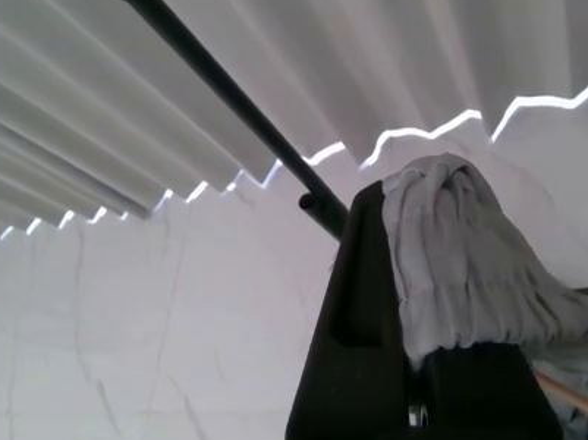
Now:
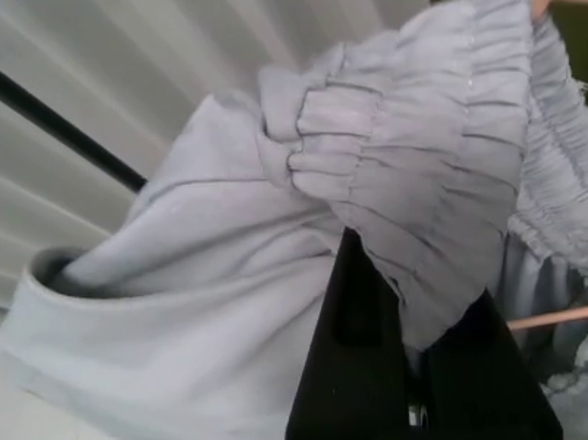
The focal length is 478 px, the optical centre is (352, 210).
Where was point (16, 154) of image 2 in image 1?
[161, 60]
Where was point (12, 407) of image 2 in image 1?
[118, 283]
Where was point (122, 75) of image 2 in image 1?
[273, 1]
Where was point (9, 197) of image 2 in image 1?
[147, 98]
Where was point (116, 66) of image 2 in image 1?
out of view
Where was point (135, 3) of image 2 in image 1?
out of view
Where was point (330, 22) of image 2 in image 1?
out of view
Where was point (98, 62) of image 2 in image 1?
out of view
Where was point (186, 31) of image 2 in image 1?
out of view
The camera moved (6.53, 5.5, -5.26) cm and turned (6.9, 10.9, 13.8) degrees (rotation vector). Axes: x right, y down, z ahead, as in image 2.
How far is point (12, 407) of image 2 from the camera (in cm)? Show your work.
Same point in image 1: (118, 283)
Lens distortion: too large to triangulate
Estimated depth ≈ 158.9 cm
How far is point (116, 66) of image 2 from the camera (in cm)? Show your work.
Same point in image 1: out of view, so can't triangulate
Estimated depth ≈ 111.4 cm
